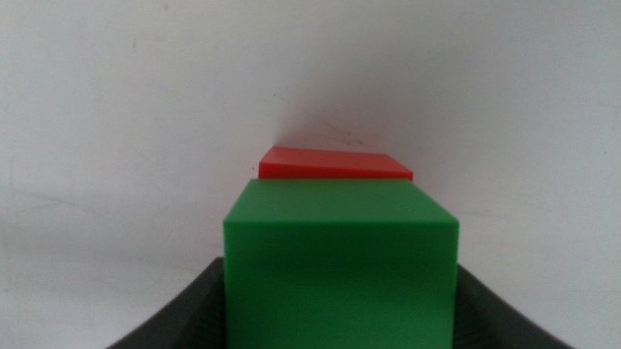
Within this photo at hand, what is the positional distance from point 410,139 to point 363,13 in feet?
0.179

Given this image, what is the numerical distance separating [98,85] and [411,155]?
13.0 centimetres

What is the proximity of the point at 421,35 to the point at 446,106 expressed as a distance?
0.030 m

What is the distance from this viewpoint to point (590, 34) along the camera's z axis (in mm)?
180

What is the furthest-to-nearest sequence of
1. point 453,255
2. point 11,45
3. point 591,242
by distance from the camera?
point 591,242 → point 11,45 → point 453,255

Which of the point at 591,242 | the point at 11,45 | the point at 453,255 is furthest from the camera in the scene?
the point at 591,242

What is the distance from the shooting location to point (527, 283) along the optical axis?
19.8cm

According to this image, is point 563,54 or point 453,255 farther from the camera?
point 563,54

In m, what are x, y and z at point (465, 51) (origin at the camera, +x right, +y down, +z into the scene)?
(0.063, -0.050, 0.181)

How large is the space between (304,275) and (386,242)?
22 millimetres

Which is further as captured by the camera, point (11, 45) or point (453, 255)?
point (11, 45)

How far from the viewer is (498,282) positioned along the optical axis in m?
0.198

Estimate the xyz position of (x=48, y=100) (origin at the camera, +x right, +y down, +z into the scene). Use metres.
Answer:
(-0.104, -0.029, 0.179)

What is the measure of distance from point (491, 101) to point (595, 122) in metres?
0.045

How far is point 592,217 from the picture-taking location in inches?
7.61

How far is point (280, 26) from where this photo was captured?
0.176 metres

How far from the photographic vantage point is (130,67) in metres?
0.176

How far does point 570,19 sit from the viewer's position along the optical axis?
0.588 ft

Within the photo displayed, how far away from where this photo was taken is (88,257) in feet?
0.627

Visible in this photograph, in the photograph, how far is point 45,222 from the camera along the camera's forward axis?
0.187 metres

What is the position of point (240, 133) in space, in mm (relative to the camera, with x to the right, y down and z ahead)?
(-29, -17, 185)

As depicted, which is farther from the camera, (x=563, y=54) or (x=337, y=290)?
(x=563, y=54)

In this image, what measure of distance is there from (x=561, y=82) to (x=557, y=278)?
8.6 cm
